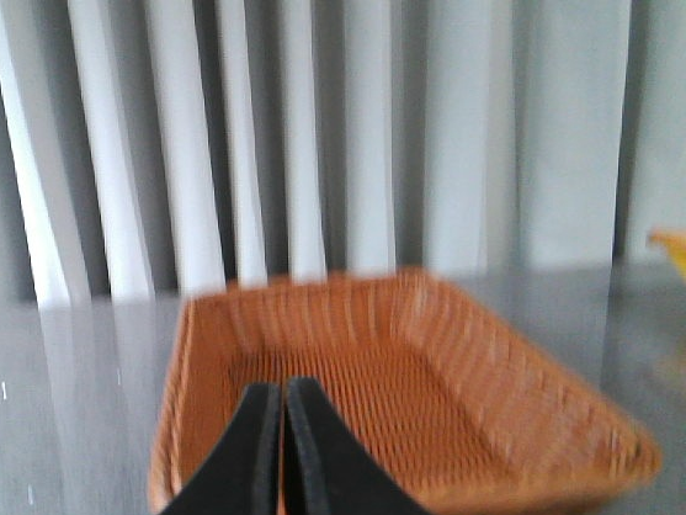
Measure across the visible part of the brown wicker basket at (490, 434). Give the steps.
True span: about 26.7 cm
Edges: (169, 372), (655, 446)
Span in the image = sqrt((655 - 169)^2 + (446 - 372)^2) = 492 px
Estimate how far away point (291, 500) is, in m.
0.095
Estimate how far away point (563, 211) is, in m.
0.794
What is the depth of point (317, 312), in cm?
56.4
